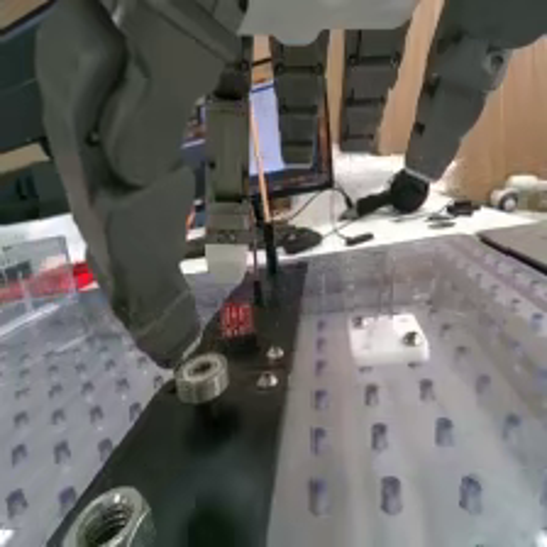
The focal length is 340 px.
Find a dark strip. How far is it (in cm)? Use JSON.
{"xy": [257, 428], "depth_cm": 13.6}
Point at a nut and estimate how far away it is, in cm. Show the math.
Pixel: (111, 521)
Endpoints: (76, 516), (152, 516)
Size in the image = 152 - 76 = 76 px
True size ≈ 2.0 cm
Depth = focal length · true size / size in the image = 340 · 2.0 / 76 = 8.9 cm
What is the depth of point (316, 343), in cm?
20.7
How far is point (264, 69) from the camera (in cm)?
99.6
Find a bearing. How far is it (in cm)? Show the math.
Pixel: (206, 391)
Endpoints: (175, 388), (229, 370)
Size in the image = √((229 - 175)² + (388 - 370)²) = 57 px
True size ≈ 2.3 cm
Depth = focal length · true size / size in the image = 340 · 2.3 / 57 = 13.7 cm
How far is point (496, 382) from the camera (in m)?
0.146
